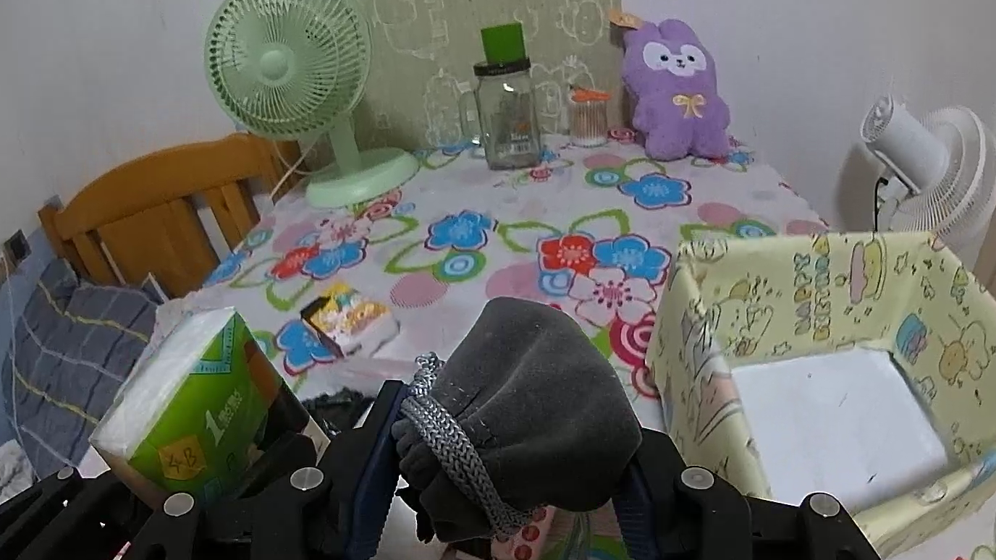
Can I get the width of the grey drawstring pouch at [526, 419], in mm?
50mm.
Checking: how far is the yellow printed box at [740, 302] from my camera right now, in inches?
8.4in.
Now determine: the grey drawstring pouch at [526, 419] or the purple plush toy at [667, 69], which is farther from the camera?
The purple plush toy.
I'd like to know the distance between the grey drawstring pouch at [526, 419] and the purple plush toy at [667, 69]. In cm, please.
55.7cm.
